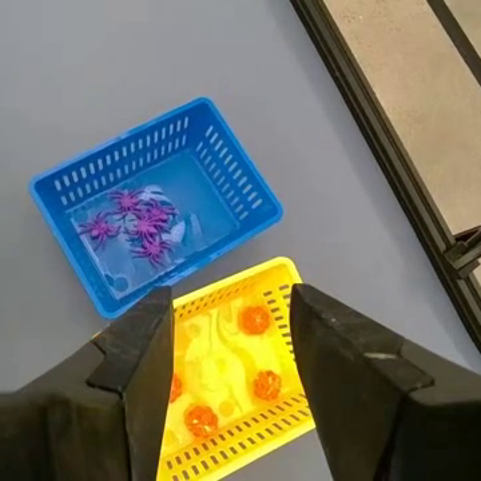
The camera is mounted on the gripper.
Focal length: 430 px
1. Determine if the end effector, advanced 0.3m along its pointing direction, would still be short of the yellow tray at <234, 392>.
no
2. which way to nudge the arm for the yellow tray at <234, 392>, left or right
right
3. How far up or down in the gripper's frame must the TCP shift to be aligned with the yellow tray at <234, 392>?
0.173m down
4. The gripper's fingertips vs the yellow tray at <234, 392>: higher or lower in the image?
higher
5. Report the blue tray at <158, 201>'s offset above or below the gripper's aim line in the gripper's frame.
0.043m down
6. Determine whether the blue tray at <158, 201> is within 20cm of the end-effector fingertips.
no
